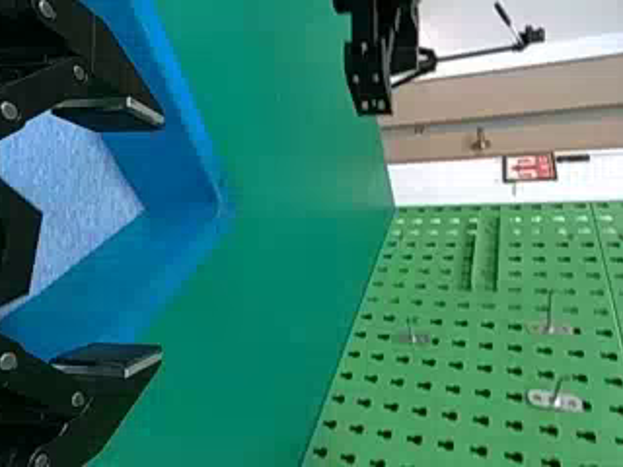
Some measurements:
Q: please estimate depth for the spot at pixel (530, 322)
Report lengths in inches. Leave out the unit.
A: 30.2
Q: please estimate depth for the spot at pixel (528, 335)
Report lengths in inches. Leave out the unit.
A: 29.2
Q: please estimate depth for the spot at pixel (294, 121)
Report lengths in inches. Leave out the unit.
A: 28.3
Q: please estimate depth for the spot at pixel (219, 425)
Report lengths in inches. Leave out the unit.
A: 20.2
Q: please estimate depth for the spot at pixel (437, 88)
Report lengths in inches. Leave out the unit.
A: 79.5
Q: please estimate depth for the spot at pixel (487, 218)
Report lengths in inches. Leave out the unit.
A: 41.3
